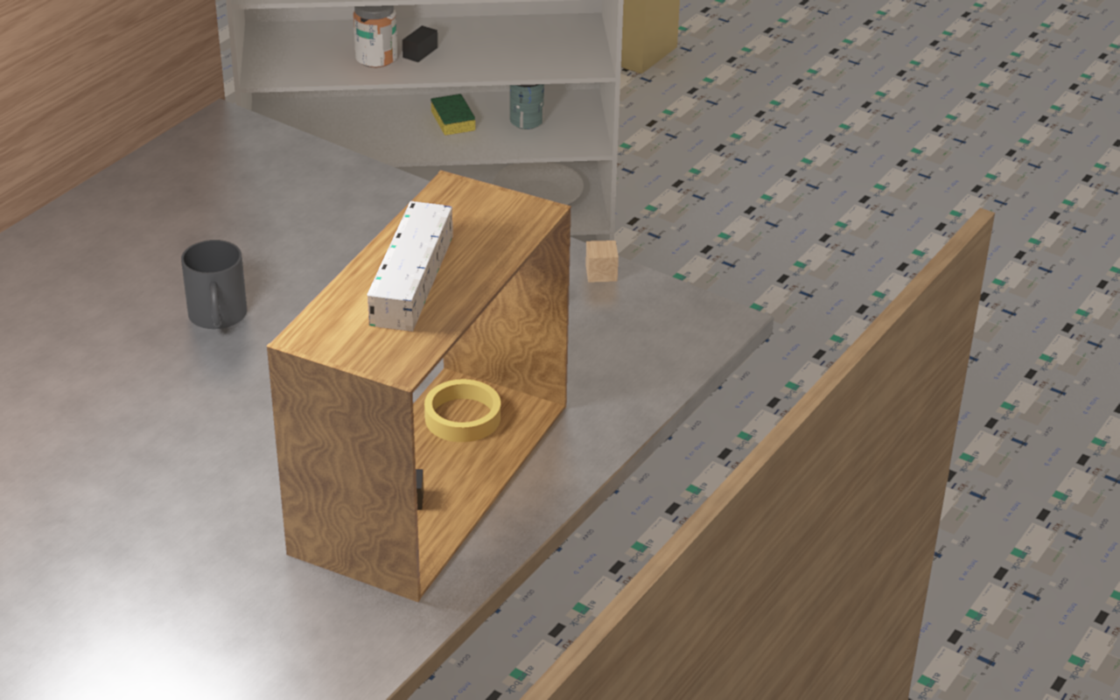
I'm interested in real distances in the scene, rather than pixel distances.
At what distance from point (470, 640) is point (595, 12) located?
4.084 ft

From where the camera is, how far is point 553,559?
3215mm

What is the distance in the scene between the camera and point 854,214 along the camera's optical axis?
4.030 meters

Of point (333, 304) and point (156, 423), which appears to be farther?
point (156, 423)

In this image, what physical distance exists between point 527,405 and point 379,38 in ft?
3.861

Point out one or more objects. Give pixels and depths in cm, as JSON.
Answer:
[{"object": "mug", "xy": [214, 283], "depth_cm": 255.4}]

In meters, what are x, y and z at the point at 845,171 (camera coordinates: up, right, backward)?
(0.374, 0.600, -4.159)

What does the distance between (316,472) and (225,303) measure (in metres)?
0.495

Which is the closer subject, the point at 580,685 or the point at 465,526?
the point at 580,685

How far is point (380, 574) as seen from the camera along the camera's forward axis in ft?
7.263

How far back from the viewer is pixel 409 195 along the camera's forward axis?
9.407 ft

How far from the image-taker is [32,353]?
255.8cm

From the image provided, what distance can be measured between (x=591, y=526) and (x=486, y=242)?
1122 mm

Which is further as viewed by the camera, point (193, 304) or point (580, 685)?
point (193, 304)

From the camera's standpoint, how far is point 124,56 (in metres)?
2.861

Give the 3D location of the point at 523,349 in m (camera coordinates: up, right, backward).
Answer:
(0.001, -0.045, -2.459)

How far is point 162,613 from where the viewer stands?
219.2 cm

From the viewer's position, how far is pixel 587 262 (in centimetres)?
270.4
